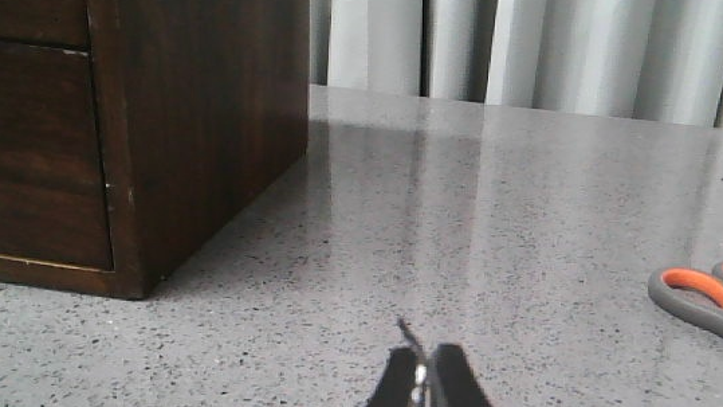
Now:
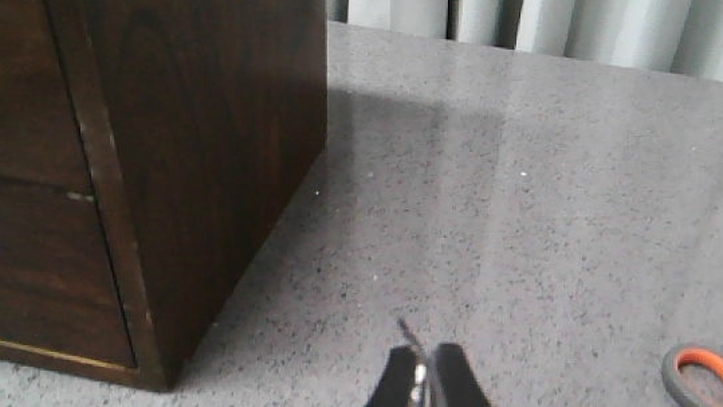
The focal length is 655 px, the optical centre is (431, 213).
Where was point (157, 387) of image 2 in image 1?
[132, 296]
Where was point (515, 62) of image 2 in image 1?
[486, 110]
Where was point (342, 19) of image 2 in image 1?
[323, 83]
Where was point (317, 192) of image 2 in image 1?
[298, 180]
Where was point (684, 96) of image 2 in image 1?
[645, 130]
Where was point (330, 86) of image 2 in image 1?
[311, 118]
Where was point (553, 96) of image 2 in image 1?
[523, 129]
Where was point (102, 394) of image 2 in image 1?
[73, 301]
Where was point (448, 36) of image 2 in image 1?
[422, 95]
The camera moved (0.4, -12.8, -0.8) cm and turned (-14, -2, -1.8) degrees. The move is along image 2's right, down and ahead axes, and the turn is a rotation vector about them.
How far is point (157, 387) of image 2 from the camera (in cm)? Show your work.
Same point in image 1: (132, 296)
Lens distortion: small
Without the rotation = (132, 296) rotated by (14, 2, 1.8) degrees = (159, 126)
Shift in y = 126 − 387 = -261 px
Pixels from centre = 126 − 213 = -87 px
Depth = (focal length × move down − pixels from centre × move ahead) ÷ shift = (655 × (-12.8) − (-87) × (-0.8)) ÷ (-261) = (-8384 − 69.6) ÷ (-261) = -8453.6 ÷ (-261) = 32.4 cm
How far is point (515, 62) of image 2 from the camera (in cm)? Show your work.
Same point in image 1: (486, 110)
Lens distortion: small
Without the rotation = (486, 110) rotated by (14, 2, 1.8) degrees = (520, -63)
Shift in y = -63 − 62 = -125 px
Pixels from centre = -63 − 213 = -276 px
Depth = (focal length × move down − pixels from centre × move ahead) ÷ shift = (655 × (-12.8) − (-276) × (-0.8)) ÷ (-125) = (-8384 − 220.8) ÷ (-125) = -8604.8 ÷ (-125) = 68.8 cm
